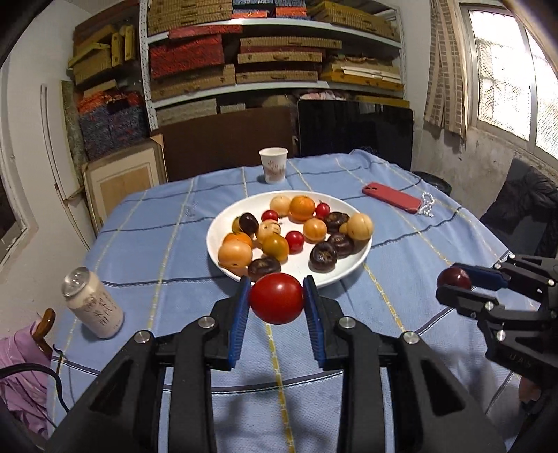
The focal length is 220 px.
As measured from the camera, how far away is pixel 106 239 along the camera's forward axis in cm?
36.9

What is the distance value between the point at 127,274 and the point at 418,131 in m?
2.002

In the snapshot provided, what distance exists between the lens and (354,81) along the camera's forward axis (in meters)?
1.125

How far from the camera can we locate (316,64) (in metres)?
1.106

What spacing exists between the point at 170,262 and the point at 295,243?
0.207 metres

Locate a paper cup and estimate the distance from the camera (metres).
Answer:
[274, 164], 0.514 metres

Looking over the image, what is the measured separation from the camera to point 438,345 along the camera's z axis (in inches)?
6.80

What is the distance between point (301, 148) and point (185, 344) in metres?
1.348

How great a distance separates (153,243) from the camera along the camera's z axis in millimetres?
367

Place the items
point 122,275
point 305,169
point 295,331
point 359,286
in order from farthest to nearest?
point 305,169 > point 122,275 > point 359,286 > point 295,331

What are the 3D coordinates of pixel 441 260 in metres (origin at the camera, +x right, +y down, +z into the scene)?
(0.282, 0.052, 0.283)

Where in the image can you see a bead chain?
(428,205)

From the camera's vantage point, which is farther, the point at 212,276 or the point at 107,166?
the point at 107,166

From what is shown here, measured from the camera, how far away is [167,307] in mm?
252

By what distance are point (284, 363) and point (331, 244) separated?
6.52 inches

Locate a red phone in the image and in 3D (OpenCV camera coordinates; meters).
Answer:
(391, 201), at (0.262, -0.064, 0.436)

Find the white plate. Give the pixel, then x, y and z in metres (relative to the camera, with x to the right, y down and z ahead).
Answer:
(302,268), at (0.037, 0.053, 0.293)

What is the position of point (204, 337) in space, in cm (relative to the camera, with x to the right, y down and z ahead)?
(-2.6, 4.0, 6.9)

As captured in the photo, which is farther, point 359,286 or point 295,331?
point 359,286

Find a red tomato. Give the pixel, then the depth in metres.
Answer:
(276, 303), 0.105 metres

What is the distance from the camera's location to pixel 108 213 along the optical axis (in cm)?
110.7

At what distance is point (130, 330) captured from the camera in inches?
8.53
